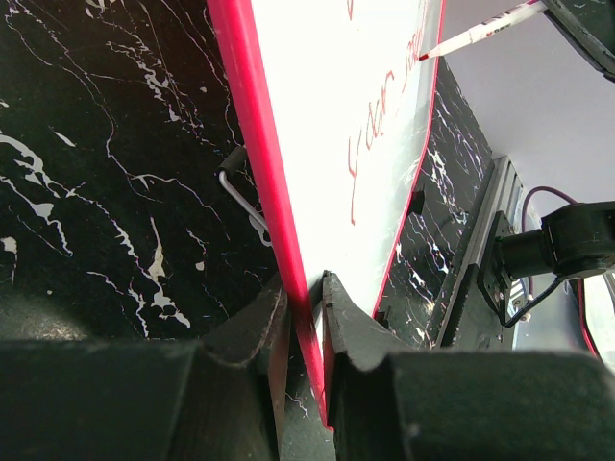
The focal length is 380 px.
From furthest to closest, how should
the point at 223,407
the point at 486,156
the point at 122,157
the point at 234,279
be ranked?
the point at 486,156
the point at 234,279
the point at 122,157
the point at 223,407

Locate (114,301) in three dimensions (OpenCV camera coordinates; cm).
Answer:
(-9.6, 3.3, 18.4)

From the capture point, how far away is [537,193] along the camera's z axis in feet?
2.550

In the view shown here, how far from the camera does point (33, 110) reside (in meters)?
0.182

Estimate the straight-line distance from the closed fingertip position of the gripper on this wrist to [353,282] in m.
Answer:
0.054

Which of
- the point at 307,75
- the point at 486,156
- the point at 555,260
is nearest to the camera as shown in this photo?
the point at 307,75

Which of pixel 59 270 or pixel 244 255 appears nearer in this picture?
pixel 59 270

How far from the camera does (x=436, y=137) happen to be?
53.4cm

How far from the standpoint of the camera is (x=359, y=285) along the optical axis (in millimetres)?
215

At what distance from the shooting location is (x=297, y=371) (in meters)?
0.249

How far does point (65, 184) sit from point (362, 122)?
0.147 metres

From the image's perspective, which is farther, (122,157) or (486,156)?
(486,156)

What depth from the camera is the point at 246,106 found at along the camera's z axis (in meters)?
0.076

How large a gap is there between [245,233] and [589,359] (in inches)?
8.99

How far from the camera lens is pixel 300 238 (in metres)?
0.112

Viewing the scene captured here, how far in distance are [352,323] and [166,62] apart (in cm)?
22.8

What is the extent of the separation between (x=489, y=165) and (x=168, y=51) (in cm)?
60.2

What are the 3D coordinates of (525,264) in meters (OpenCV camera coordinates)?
(0.299, 0.042, 0.514)

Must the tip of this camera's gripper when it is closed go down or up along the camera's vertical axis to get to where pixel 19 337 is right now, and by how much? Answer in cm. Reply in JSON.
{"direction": "down", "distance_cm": 2.5}

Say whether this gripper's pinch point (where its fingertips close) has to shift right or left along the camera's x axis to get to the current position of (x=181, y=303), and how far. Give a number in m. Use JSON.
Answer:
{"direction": "left", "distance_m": 0.069}

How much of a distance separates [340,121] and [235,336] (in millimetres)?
82

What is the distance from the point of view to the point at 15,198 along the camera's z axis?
0.167 metres

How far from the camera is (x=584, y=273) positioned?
18.25 inches

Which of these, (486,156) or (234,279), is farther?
(486,156)

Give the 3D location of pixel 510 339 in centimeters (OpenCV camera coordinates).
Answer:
(27.4, 14.3, 50.3)

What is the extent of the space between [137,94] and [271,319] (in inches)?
7.50

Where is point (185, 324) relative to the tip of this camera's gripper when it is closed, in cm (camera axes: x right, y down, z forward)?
(-6.6, 3.1, 5.7)
